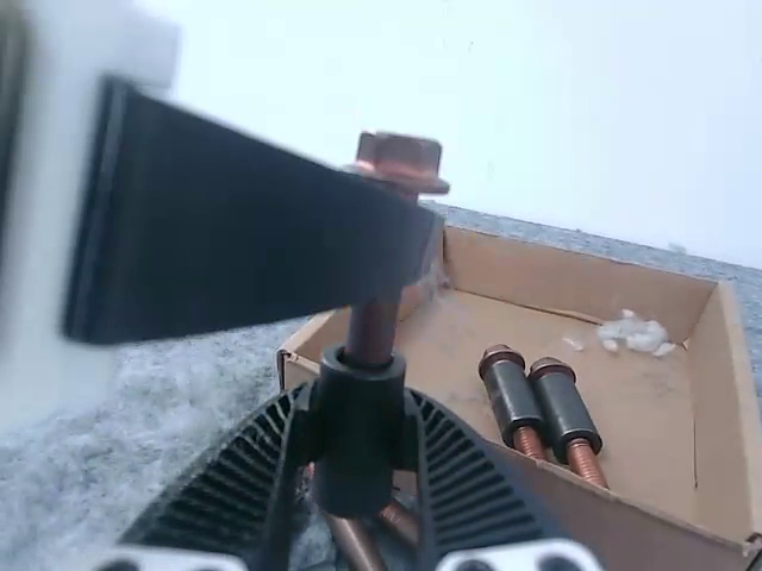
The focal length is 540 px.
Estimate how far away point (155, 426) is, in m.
0.214
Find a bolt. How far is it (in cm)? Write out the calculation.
Location: (575, 439)
Opposite edges: (547, 433), (589, 416)
Apparent span = sqrt((589 - 547)**2 + (433 - 416)**2) = 45 px
True span ~ 1.7 cm
Distance = focal length * true span / apparent span = 540 * 1.7 / 45 = 20.4 cm
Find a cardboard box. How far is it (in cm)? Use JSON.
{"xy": [675, 415], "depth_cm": 22.3}
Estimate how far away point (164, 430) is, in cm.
21.2
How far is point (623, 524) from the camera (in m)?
0.148
